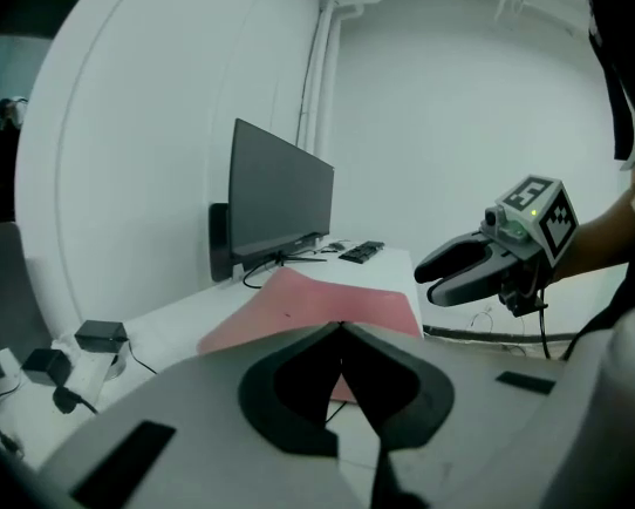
How far off is pixel [333, 90] from whoever took this picture? Answer: 97.4 cm or so.
Taking depth into account, what's the distance between pixel [386, 155] and pixel [490, 180]? Answer: I'd say 77.3 cm.
At what distance from the camera does pixel [445, 217] appear? Answer: It's roughly 100.2 cm from the lens.
Tell me the distance from the camera to pixel [386, 155]. Answer: The camera is 102.4 cm from pixel [386, 155].
